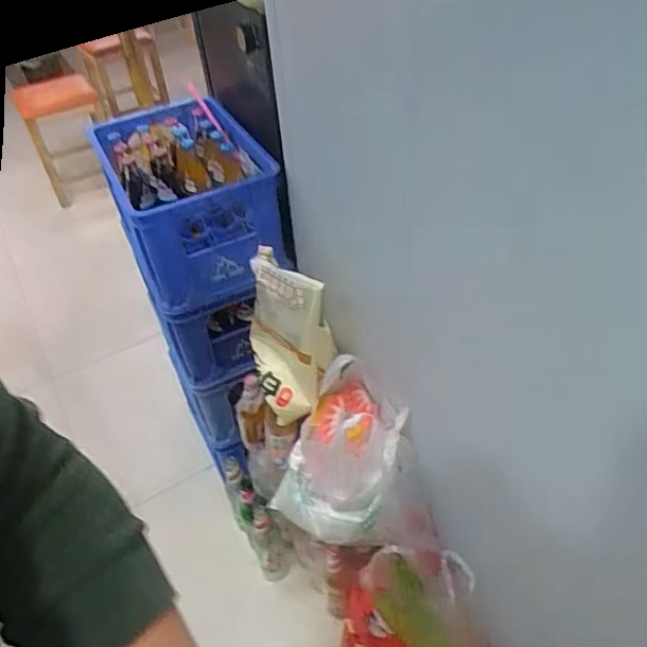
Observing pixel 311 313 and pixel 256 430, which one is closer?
pixel 311 313

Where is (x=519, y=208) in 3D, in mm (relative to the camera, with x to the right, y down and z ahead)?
(244, -144, 757)

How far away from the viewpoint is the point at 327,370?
1.09m

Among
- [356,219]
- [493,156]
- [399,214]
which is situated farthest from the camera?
[356,219]

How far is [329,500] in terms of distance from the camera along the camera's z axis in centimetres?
109.3

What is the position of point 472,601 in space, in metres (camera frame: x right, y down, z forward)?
(0.274, 0.512, 1.115)

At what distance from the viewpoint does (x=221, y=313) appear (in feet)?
4.13

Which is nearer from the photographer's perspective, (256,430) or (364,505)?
(364,505)

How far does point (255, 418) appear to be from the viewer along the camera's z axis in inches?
48.32

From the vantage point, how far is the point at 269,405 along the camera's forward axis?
116.5cm

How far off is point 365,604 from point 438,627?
5.62 inches

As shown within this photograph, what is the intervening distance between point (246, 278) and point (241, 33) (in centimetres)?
42.1

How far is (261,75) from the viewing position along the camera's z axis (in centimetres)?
101.1

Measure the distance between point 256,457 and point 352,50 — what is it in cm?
93.5

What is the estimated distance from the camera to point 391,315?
3.644 feet

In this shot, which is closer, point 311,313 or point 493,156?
point 493,156

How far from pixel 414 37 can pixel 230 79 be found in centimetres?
77.9

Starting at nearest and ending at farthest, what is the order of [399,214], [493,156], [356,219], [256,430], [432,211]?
[493,156] < [432,211] < [399,214] < [356,219] < [256,430]

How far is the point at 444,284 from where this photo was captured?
0.95 m

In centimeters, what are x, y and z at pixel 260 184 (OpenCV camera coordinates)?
(-11.3, -24.9, 108.3)

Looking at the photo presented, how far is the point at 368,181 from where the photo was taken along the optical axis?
2.901 ft

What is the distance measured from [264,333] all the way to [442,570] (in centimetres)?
52.4

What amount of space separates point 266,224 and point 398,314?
11.63 inches
